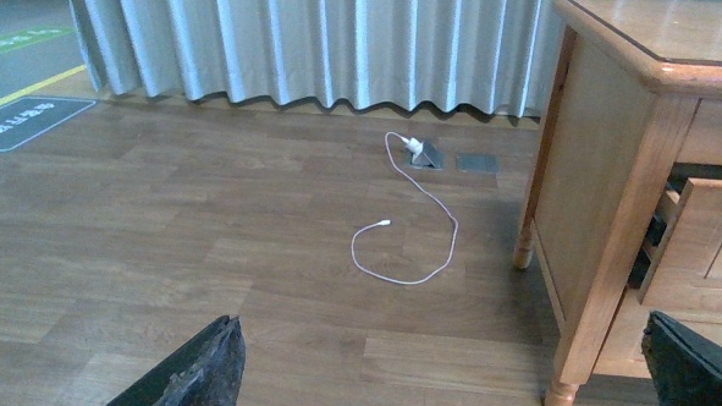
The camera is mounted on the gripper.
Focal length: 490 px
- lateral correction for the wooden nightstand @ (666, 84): 22.6 centimetres to the right
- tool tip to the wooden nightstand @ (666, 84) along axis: 34.0 centimetres
